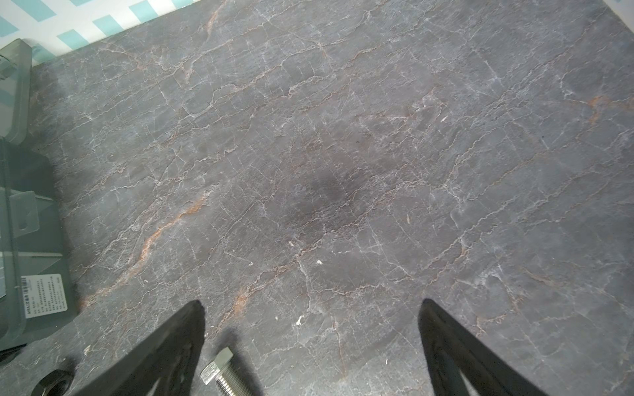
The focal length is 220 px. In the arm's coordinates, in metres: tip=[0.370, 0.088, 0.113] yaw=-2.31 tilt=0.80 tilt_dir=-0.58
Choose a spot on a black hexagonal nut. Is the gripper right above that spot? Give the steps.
Black hexagonal nut: at (58, 382)
Going straight down, the gripper lands at: (328, 292)
Error right in the image ≈ -0.233 m
Error up in the image ≈ -0.068 m
Image right, in the arm's axes = (cos(yaw), sin(yaw)) = (cos(-2.31), sin(-2.31)) = (-0.674, -0.739)
Image up, in the arm's axes = (-sin(yaw), cos(yaw)) = (0.739, -0.674)
Move = error right * image right + error up * image up = -0.233 * (-0.674, -0.739) + (-0.068) * (0.739, -0.674) = (0.107, 0.218) m
Goal = tip + move = (0.370, 0.088) + (0.107, 0.218) = (0.477, 0.306) m
Distance to move = sqrt(0.107^2 + 0.218^2) = 0.243 m
Lined up (within 0.02 m)? 0.243 >= 0.02, so no
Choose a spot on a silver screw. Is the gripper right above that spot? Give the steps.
Silver screw: at (219, 372)
Going straight down, the gripper lands at: (328, 292)
Error right in the image ≈ -0.083 m
Error up in the image ≈ -0.051 m
Image right, in the arm's axes = (cos(yaw), sin(yaw)) = (cos(-2.31), sin(-2.31)) = (-0.674, -0.739)
Image up, in the arm's axes = (-sin(yaw), cos(yaw)) = (0.739, -0.674)
Move = error right * image right + error up * image up = -0.083 * (-0.674, -0.739) + (-0.051) * (0.739, -0.674) = (0.018, 0.096) m
Goal = tip + move = (0.370, 0.088) + (0.018, 0.096) = (0.388, 0.184) m
Distance to move = sqrt(0.018^2 + 0.096^2) = 0.098 m
Lined up (within 0.02 m)? 0.098 >= 0.02, so no
